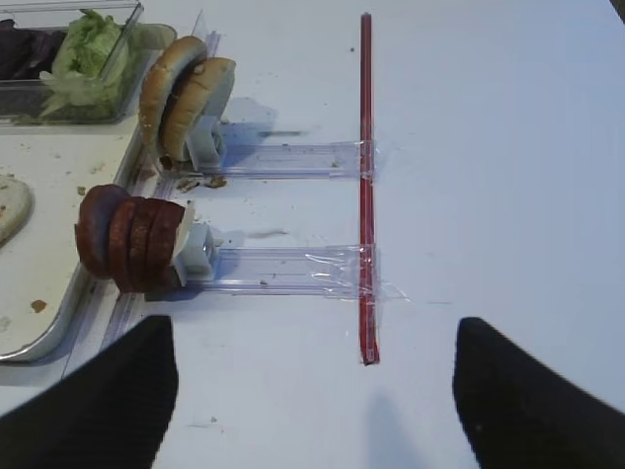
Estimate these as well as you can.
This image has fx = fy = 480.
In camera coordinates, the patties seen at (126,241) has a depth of 27.2 cm.
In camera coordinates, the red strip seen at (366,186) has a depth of 35.5 cm.
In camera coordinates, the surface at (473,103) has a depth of 40.3 cm.
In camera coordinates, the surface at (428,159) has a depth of 36.8 cm.
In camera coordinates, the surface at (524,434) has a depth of 8.5 cm.
